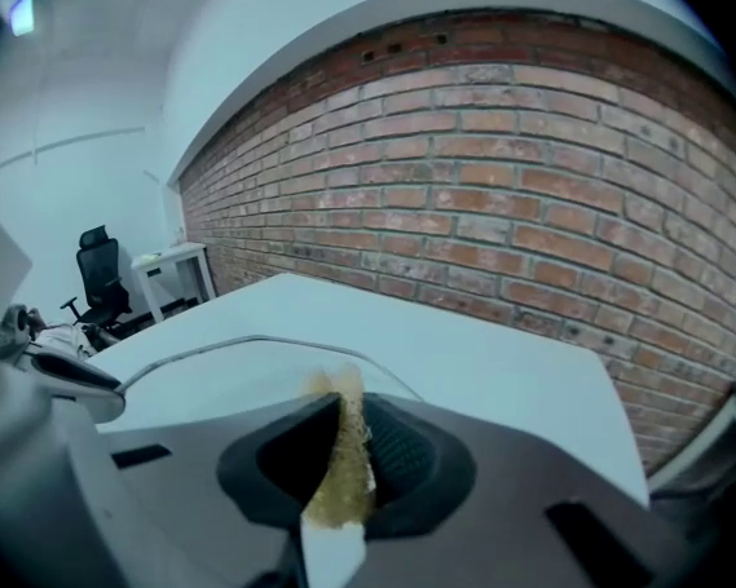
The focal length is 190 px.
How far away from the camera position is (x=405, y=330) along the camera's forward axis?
1.065 feet

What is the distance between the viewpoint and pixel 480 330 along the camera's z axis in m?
0.323

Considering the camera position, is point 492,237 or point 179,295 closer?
point 492,237

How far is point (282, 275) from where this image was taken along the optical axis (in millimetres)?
558

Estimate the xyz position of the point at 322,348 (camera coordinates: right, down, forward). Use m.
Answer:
(-0.065, 0.079, 0.274)

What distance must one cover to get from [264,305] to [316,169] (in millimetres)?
441

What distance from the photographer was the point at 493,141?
30.2cm

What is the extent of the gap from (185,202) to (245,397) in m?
2.214

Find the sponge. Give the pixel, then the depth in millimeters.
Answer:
(347,458), 91 millimeters

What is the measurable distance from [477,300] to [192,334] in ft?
1.971

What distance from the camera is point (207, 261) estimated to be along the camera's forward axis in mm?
1332

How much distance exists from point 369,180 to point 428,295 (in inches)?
13.15

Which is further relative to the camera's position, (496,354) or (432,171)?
(432,171)

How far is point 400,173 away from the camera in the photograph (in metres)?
0.423

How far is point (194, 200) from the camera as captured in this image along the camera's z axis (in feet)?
3.856

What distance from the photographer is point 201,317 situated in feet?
1.070

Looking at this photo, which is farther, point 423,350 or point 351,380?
point 423,350

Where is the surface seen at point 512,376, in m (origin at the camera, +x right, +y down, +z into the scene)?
(0.198, 0.111, 0.223)
